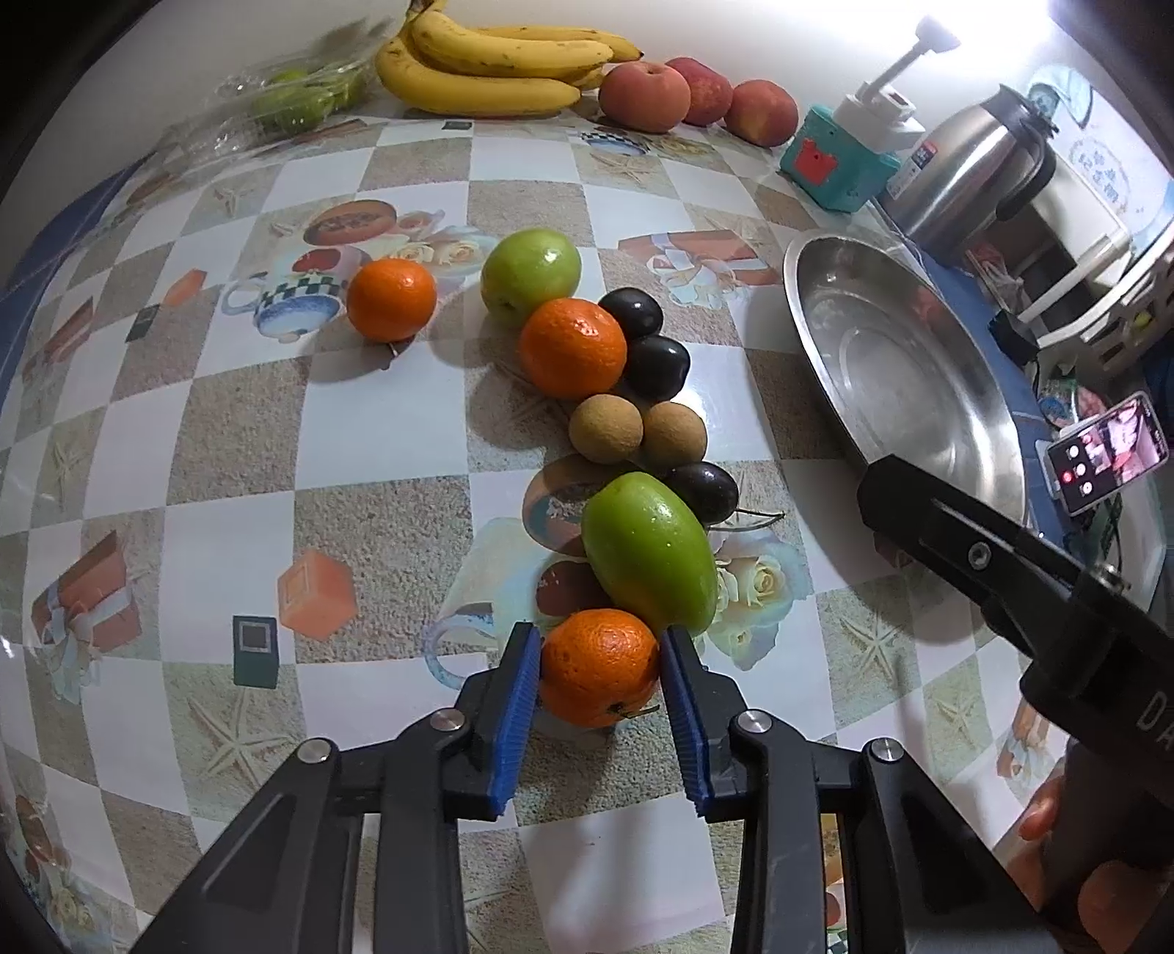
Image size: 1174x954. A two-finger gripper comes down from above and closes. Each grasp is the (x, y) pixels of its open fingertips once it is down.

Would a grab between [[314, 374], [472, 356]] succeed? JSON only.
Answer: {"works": false, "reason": "misses"}

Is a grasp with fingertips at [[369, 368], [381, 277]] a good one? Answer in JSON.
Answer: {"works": true}

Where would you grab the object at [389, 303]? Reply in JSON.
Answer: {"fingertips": [[327, 337], [462, 300]]}

